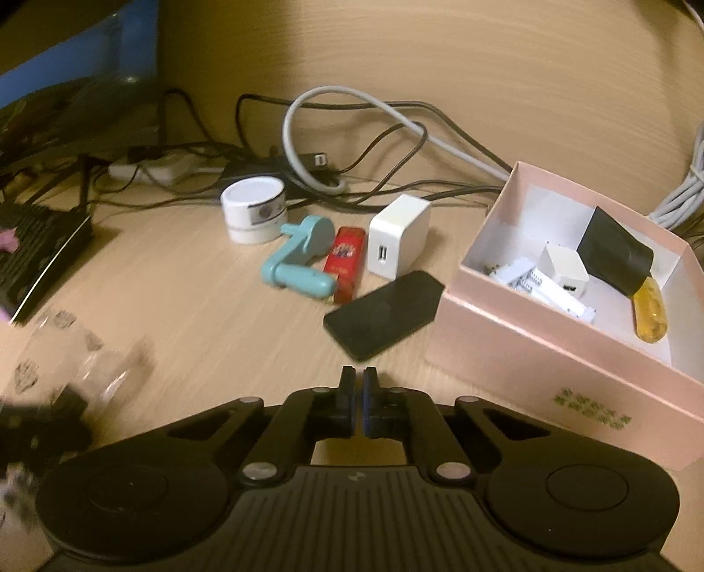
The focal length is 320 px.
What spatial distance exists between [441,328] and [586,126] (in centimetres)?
26.1

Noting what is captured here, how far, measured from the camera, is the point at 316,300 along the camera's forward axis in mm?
211

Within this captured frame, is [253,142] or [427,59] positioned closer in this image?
[427,59]

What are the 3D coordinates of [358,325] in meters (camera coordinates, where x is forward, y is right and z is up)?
(0.190, 0.003, -0.016)

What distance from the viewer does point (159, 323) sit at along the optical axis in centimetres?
19.5

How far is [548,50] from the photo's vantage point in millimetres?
193

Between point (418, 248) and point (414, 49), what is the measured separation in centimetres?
19.4

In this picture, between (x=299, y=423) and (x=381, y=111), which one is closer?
(x=299, y=423)

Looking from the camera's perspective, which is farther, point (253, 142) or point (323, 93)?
point (253, 142)

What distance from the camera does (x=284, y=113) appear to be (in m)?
0.320

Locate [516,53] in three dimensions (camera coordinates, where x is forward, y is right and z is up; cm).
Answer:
(20.7, 14.6, 21.7)

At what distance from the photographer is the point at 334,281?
7.68 inches

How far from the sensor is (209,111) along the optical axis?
0.339m

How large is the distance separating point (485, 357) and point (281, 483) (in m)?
0.118

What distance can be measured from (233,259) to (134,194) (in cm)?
25.0

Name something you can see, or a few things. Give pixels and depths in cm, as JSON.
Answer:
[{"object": "red lighter", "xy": [346, 264], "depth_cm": 22.2}, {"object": "open pink box", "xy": [550, 343], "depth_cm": 11.7}, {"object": "white round jar", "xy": [253, 209], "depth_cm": 23.3}, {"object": "white USB charger", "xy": [398, 242], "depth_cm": 20.0}, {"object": "teal crank handle", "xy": [302, 280], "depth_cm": 19.7}]

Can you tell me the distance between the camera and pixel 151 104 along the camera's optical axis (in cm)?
19.3

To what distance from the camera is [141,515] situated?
0.038m
